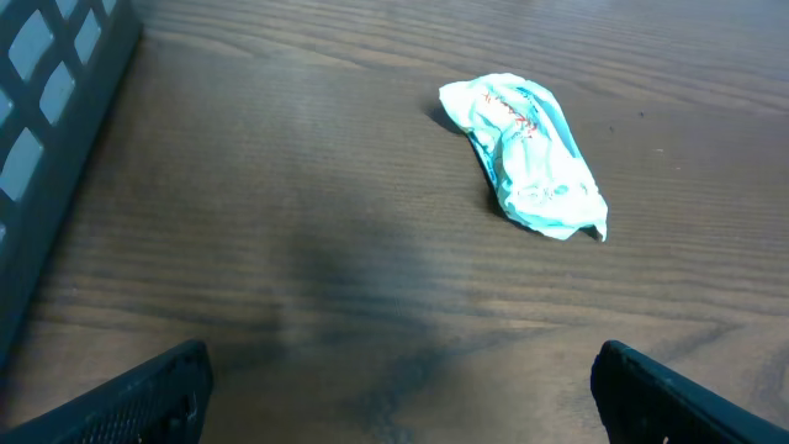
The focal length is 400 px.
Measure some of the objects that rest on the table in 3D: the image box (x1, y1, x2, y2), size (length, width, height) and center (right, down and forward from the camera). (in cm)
crumpled light blue wrapper: [440, 74, 608, 240]; [11.1, 5.2, 4.2]; [7.1, -3.4, 22.5] cm

